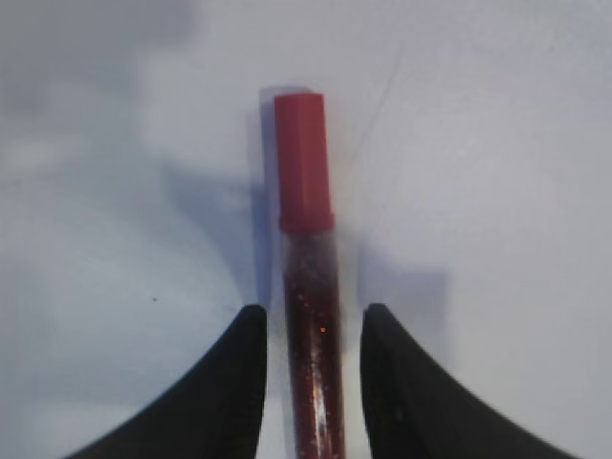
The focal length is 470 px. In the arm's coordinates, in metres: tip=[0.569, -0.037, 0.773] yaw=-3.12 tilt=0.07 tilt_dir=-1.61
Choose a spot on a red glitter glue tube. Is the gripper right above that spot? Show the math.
Red glitter glue tube: pixel (307, 217)
Going straight down, the gripper lands at: (315, 337)
Gap right in the picture ≈ -0.002 m
Gap up in the picture ≈ 0.032 m
Picture right, in the arm's axes = (cos(yaw), sin(yaw)) = (cos(-3.12), sin(-3.12)) = (-1.000, -0.022)
Picture up, in the arm's axes = (-sin(yaw), cos(yaw)) = (0.022, -1.000)
Move = gap right · picture right + gap up · picture up = -0.002 · (-1.000, -0.022) + 0.032 · (0.022, -1.000) = (0.003, -0.032) m
Goal = tip + move = (0.569, -0.037) + (0.003, -0.032) = (0.572, -0.069) m
Distance to move = √(0.003² + (-0.032)²) = 0.032 m
Lined up (within 0.02 m)? 0.032 ≥ 0.02, so no
